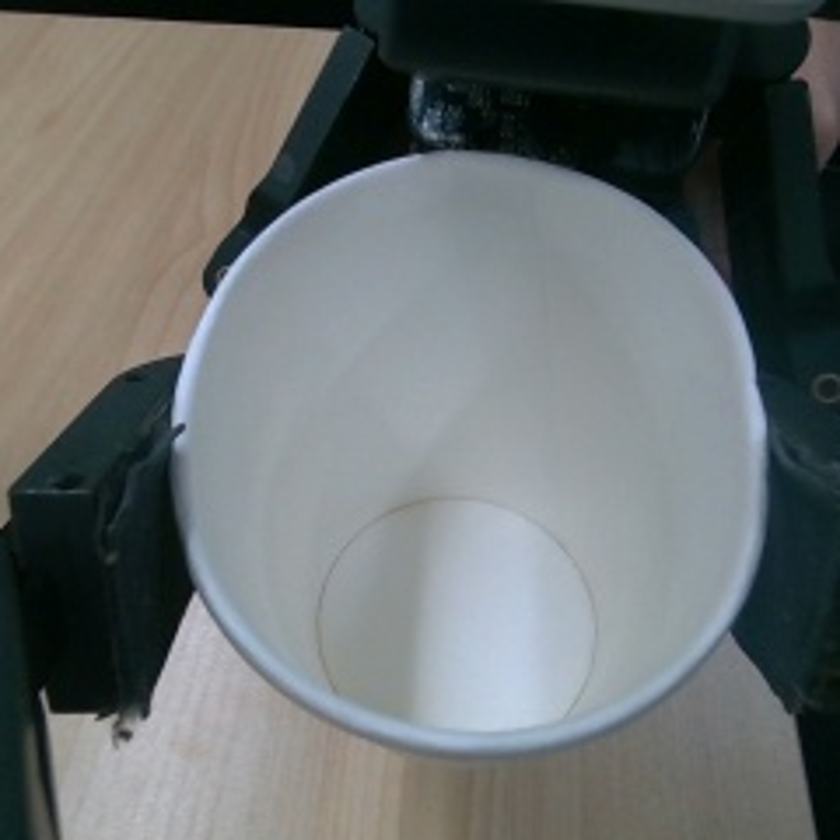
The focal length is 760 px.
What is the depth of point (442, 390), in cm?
13.7
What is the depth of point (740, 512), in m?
0.087
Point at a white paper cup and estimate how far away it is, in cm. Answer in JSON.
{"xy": [470, 446], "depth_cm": 14.8}
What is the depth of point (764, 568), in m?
0.087
